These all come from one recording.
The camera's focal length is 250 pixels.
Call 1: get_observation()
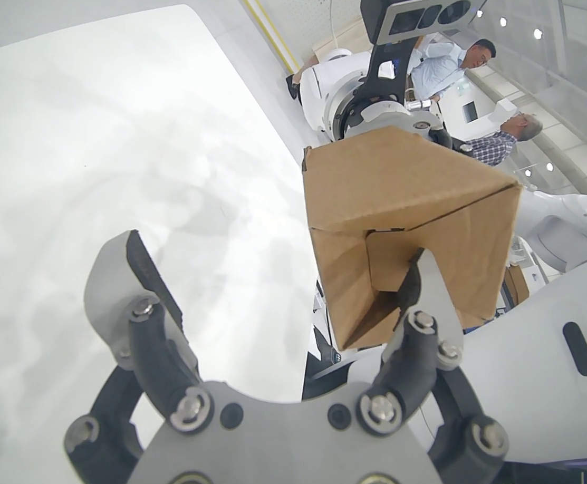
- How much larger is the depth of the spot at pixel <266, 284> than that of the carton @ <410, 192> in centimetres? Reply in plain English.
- 35.3 centimeters behind.
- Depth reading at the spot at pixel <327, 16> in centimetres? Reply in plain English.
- About 220.3 centimeters from the camera.
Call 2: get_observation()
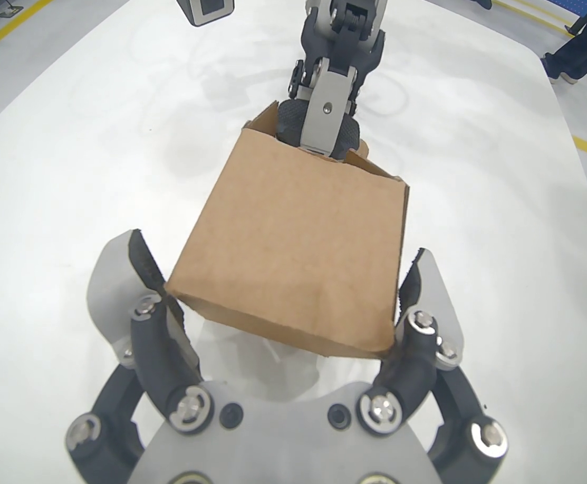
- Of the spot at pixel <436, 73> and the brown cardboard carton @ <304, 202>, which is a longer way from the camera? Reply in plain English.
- That's the spot at pixel <436, 73>.
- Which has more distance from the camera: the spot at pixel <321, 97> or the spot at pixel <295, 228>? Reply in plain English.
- The farther one is the spot at pixel <321, 97>.
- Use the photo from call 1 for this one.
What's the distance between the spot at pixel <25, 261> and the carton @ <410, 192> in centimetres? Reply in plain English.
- About 28.7 centimeters apart.
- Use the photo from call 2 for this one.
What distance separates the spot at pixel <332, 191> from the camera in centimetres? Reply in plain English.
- Depth: 11.5 centimeters.
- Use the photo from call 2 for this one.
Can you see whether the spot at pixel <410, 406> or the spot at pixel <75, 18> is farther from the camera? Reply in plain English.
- The spot at pixel <75, 18> is deeper.
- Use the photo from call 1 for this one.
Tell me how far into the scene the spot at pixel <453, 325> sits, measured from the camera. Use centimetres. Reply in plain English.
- About 8.8 centimeters.
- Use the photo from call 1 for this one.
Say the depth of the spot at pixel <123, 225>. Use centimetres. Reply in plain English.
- Close to 27.1 centimeters.
